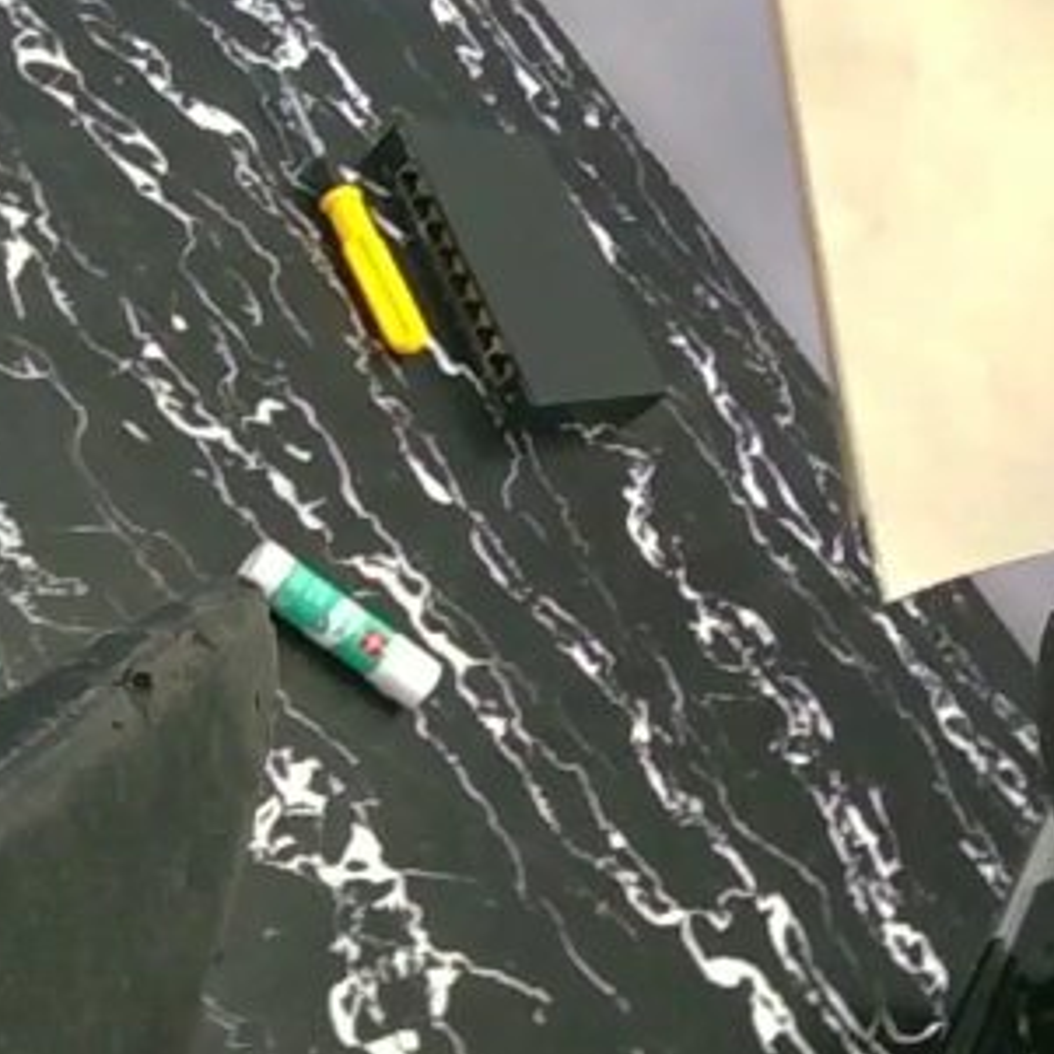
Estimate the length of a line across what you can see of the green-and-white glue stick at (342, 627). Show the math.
True size ~ 8.2 cm
Edges: (251, 560), (431, 693)
Size in the image = sqrt((431 - 251)**2 + (693 - 560)**2) = 224 px
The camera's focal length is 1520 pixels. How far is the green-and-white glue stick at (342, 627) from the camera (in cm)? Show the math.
Distance = focal length * true size / size in the image = 1520 * 8.2 / 224 = 55.6 cm
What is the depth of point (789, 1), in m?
0.268
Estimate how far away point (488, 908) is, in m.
0.549
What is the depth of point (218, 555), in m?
0.547
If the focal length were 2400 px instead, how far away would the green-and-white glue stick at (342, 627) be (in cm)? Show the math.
Distance = focal length * true size / size in the image = 2400 * 8.2 / 224 = 87.9 cm
